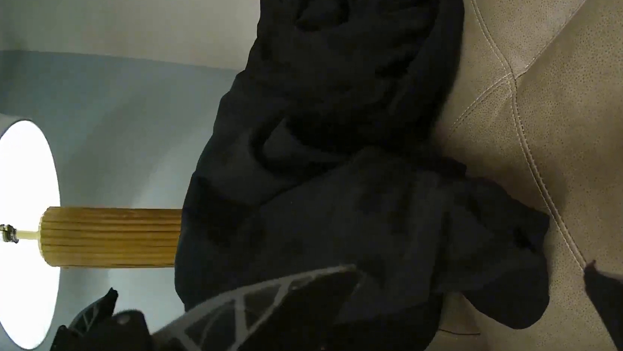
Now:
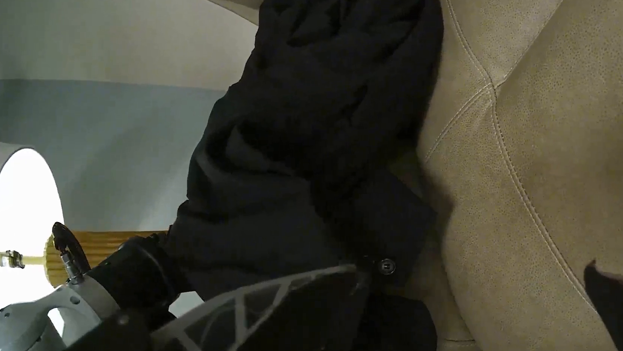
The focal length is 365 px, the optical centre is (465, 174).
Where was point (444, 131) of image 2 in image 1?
[459, 120]
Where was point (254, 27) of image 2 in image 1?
[258, 8]
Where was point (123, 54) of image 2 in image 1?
[124, 28]
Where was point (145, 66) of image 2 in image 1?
[146, 41]
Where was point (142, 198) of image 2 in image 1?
[138, 175]
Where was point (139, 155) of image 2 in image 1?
[136, 132]
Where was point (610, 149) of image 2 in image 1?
out of view
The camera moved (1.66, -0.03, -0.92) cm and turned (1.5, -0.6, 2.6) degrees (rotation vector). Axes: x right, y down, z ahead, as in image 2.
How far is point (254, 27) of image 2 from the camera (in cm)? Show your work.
Match in image 1: (258, 8)
Lens distortion: too large to triangulate
Depth ≈ 118.1 cm
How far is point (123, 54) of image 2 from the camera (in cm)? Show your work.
Match in image 1: (124, 28)
Lens distortion: too large to triangulate
Depth ≈ 105.9 cm
